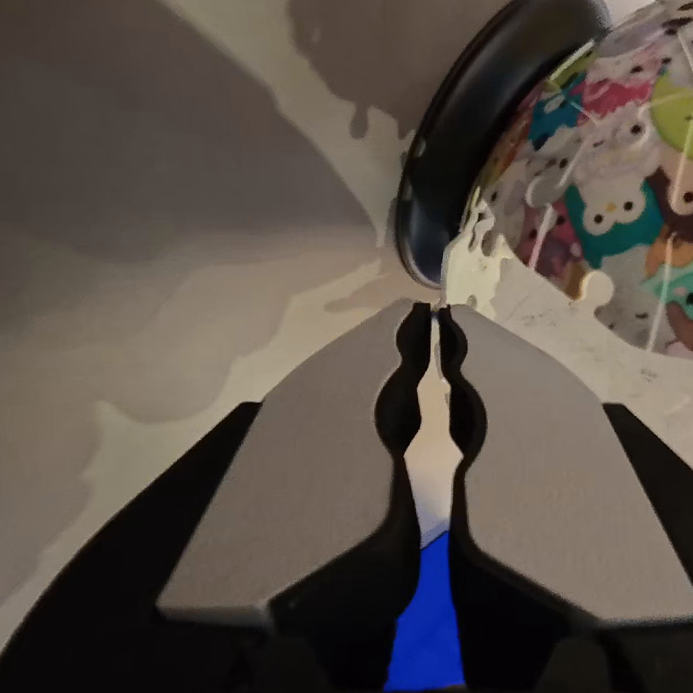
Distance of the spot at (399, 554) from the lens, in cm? Depth: 7.0 centimeters.
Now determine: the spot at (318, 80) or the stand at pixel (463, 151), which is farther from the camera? I'd go with the stand at pixel (463, 151).
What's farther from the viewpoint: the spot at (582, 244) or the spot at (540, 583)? The spot at (582, 244), I'd say.
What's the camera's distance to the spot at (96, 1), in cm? It's about 7.8 centimeters away.
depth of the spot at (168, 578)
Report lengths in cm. It's 7.0 centimeters away.
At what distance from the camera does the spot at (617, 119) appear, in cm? 8.9 centimeters from the camera.
